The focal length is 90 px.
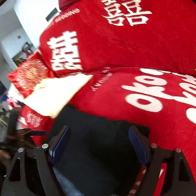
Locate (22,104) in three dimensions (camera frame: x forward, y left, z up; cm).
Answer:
(60.1, 65.7, -4.4)

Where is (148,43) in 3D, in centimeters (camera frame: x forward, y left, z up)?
(27.8, -19.6, 21.7)

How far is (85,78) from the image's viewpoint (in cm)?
52.2

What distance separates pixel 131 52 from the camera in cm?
34.9

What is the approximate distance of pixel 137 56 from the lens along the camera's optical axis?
344mm

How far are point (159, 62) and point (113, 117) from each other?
0.956ft

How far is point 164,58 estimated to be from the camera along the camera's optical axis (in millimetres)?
270

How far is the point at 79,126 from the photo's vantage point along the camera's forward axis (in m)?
0.225

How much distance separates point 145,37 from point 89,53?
0.315 m

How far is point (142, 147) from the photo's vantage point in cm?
7.1

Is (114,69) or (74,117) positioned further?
(114,69)

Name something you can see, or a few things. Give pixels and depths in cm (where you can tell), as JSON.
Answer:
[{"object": "red embroidered cushion", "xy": [29, 75], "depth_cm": 59.6}, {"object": "cream cloth", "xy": [59, 96], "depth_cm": 47.1}, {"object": "pants", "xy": [95, 144]}]

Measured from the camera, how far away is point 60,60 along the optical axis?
62.2 cm

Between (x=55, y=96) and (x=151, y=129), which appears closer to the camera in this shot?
(x=151, y=129)

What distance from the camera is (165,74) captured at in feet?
0.981

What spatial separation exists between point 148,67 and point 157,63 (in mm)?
48

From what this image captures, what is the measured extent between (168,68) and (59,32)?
2.303ft
